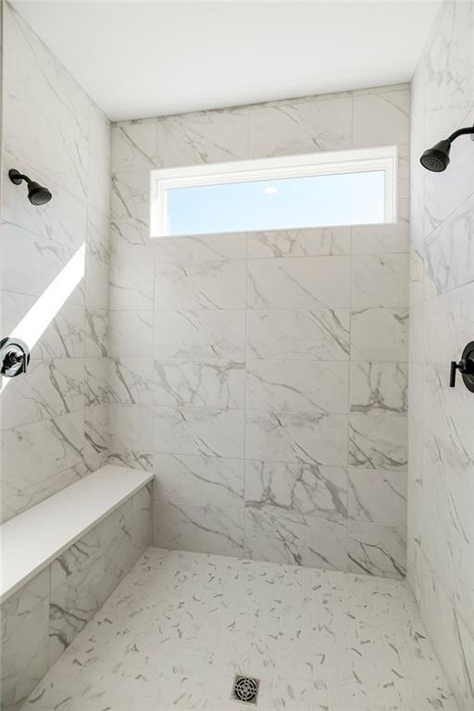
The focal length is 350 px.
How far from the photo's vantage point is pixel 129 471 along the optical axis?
83.5 inches

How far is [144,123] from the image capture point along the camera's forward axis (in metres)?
2.13

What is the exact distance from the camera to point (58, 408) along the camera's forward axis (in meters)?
1.77

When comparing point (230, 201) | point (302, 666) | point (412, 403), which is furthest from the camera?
point (230, 201)

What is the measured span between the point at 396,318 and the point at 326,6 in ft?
4.57

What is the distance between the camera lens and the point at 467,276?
1.15m

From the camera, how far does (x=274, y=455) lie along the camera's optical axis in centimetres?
197

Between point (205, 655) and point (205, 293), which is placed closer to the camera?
point (205, 655)

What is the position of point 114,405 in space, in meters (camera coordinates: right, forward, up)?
(-0.78, 2.19, -0.32)

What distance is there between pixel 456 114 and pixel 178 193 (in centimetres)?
154

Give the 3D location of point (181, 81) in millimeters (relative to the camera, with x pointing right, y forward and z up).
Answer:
(-292, 1832, 1457)

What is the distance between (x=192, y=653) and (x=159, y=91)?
8.92 feet

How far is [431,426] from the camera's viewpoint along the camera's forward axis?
1.48 meters

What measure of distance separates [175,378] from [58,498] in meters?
0.86

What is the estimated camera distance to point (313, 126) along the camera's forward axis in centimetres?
193

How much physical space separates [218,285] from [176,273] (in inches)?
10.9

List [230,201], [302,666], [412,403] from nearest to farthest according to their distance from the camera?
[302,666] → [412,403] → [230,201]

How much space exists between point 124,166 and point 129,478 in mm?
1915

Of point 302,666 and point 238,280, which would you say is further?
point 238,280

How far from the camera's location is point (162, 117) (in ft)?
6.91

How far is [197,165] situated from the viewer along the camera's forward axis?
2.06m

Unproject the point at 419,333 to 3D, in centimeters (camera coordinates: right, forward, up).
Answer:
(87, 165, 10)

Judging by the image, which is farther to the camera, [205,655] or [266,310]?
[266,310]
